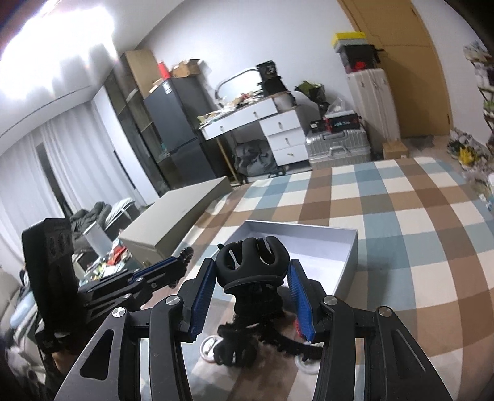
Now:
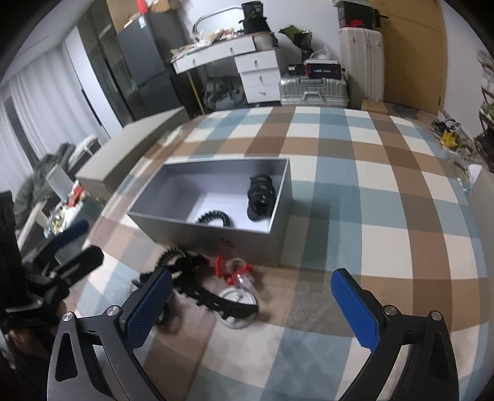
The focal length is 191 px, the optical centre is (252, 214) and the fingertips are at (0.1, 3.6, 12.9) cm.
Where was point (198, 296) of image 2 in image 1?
[277, 343]
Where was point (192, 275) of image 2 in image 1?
[271, 324]
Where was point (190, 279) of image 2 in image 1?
[268, 327]
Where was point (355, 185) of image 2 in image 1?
[399, 234]
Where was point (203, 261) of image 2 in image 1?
[281, 316]
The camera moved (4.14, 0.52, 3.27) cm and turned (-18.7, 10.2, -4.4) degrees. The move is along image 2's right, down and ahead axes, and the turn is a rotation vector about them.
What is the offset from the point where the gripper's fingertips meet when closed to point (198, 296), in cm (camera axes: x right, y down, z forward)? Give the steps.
Same point in image 1: (277, 343)
Lens distortion: too large to triangulate
Depth ≈ 16.6 cm
Right of the camera ≈ -5.3 cm
Down from the camera ≈ 7.9 cm
From the fingertips = (right, down, depth) - fingertips = (-5.3, 7.9, 16.6) - (0.1, 3.6, 12.9) = (-5.4, 4.3, 3.7) cm
Would the fingertips close on that exact spot? no
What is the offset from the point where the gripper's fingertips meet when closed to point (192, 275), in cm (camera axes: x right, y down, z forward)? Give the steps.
Same point in image 1: (271, 324)
Lens distortion: too large to triangulate
Depth ≈ 19.3 cm
Right of the camera ≈ -6.6 cm
Down from the camera ≈ 6.7 cm
From the fingertips = (right, down, depth) - fingertips = (-6.6, 6.7, 19.3) - (0.1, 3.6, 12.9) = (-6.7, 3.1, 6.4) cm
Would the fingertips close on that exact spot? no
